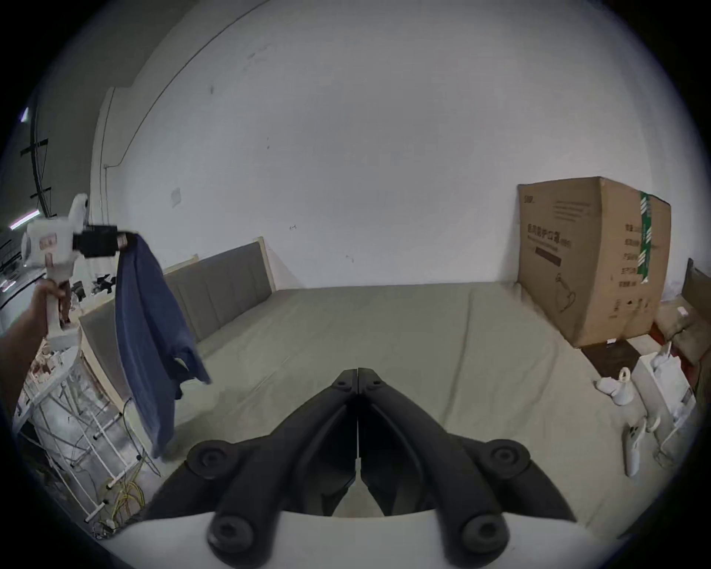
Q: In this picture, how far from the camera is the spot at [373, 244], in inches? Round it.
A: 43
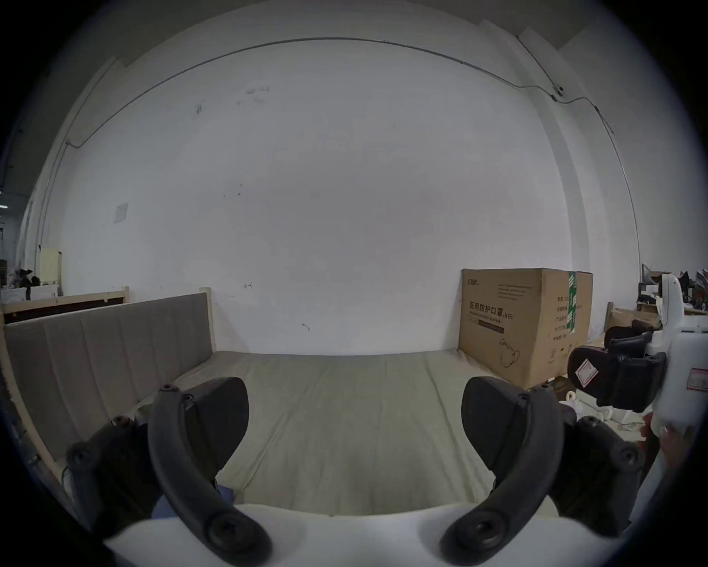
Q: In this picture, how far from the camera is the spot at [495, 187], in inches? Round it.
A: 45
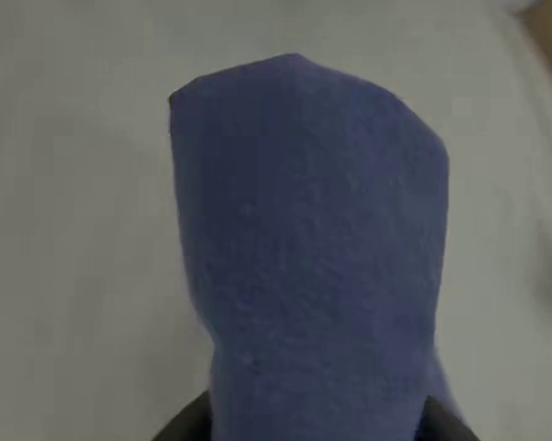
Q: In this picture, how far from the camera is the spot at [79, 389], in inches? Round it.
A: 6
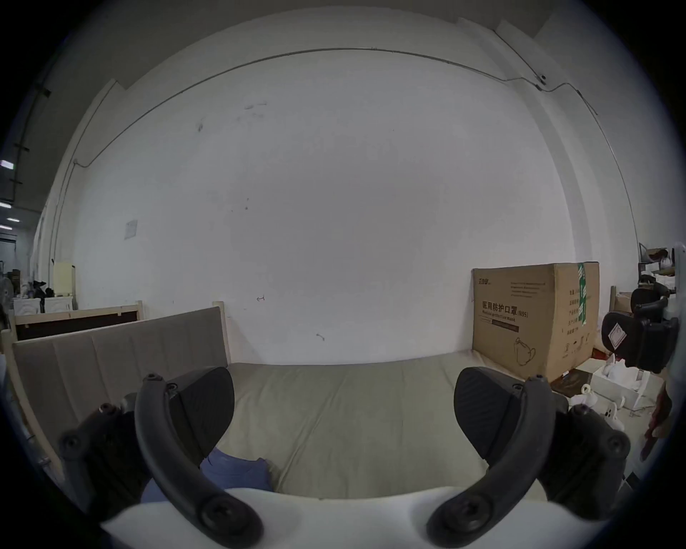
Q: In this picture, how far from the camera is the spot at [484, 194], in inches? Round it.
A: 42
